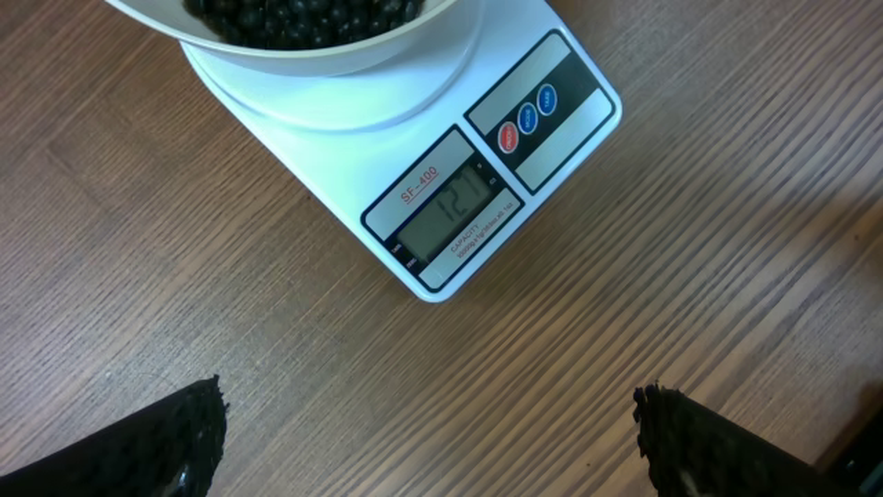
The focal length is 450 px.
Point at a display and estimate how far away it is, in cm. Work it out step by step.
Pixel: (458, 200)
Edges: (410, 252), (481, 178)
Span in pixels = sqrt((481 - 410)^2 + (252 - 178)^2) = 103 px
Real span ≈ 5.2 cm
Depth = focal length * real span / span in pixels = 450 * 5.2 / 103 = 22.7 cm
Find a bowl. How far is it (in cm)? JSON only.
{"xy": [313, 60], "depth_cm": 13.6}
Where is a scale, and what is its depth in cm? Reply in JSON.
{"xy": [433, 142], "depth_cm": 22.1}
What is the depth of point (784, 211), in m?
0.276
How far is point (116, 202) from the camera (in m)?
0.223
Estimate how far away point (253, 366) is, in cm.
23.5
